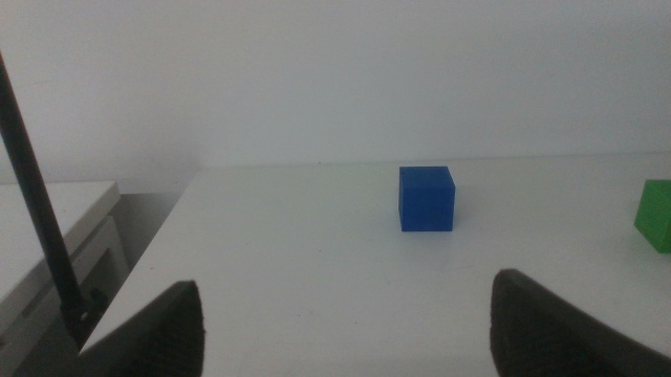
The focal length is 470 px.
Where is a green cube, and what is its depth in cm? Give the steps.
Pixel: (654, 214)
Endpoints: (652, 179), (652, 245)
Span in the image = 245 - 179 = 66 px
Physical span ≈ 6.1 cm
Depth = focal length * physical span / span in the image = 470 * 6.1 / 66 = 43.4 cm
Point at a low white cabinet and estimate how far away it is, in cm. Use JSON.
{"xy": [23, 233], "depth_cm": 53.7}
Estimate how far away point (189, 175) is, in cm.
66.7
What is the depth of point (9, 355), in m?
0.438
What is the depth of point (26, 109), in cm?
63.1
